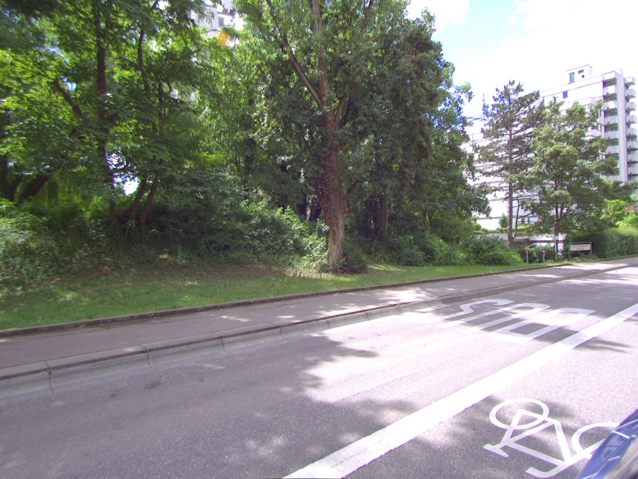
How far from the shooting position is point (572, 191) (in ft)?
75.4

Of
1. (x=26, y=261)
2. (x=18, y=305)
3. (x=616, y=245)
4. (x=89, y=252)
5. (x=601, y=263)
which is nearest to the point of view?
(x=18, y=305)

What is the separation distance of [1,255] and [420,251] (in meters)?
16.8

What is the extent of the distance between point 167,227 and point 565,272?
582 inches

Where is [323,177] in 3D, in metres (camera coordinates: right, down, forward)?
(0.14, -2.09, 13.71)

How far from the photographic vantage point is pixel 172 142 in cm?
1224

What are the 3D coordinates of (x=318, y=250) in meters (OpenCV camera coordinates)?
(-0.04, 0.41, 15.14)

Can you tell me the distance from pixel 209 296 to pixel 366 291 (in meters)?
3.78

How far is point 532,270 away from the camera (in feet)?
54.0

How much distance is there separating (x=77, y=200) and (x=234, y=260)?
570cm

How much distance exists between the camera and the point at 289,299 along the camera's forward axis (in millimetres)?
8451

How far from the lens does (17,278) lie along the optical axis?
9180 millimetres

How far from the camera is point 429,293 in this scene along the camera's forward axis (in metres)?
9.56

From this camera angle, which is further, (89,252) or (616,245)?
(616,245)

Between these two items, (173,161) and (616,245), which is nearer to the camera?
(173,161)

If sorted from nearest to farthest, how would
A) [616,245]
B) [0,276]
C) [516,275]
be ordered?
1. [0,276]
2. [516,275]
3. [616,245]

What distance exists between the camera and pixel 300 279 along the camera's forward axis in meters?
11.0

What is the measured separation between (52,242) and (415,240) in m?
18.0

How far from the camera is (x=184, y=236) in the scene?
1391 centimetres

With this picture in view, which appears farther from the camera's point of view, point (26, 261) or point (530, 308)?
point (26, 261)

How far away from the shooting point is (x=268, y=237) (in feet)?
48.9

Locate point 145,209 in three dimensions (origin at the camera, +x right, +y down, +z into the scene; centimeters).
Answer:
(-607, -100, 1366)

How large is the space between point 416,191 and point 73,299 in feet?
48.9
